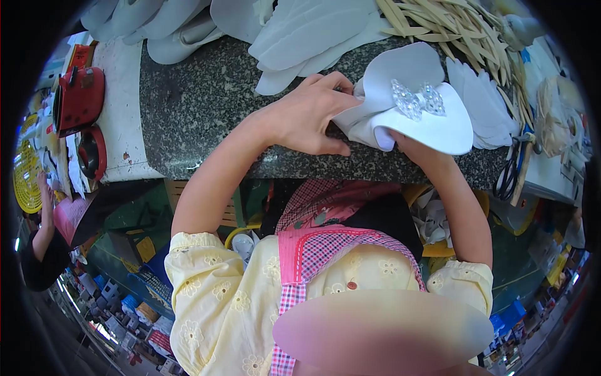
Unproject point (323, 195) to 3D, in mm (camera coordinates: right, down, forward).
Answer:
(39, -15, 404)

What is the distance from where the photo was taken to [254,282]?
21.3cm

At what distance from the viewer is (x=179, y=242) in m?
0.212

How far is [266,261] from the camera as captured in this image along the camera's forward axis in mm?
243

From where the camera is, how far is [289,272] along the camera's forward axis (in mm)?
212

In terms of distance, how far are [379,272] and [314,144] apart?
6.81 inches

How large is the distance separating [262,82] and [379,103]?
0.135 meters

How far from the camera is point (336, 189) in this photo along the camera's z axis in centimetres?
40.6

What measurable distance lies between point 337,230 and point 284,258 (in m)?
0.101

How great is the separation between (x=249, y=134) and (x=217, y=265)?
15.6 centimetres

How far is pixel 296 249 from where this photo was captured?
243 millimetres

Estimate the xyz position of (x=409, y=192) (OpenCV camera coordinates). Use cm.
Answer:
(44.8, -4.5, 72.9)

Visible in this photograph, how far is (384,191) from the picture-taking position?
0.408 m

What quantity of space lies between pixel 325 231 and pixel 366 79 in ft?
0.715

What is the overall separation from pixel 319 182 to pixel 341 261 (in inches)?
7.41

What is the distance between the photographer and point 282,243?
255 millimetres

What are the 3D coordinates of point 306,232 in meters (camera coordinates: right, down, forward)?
(0.002, 0.044, 0.281)

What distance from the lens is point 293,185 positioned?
0.423m
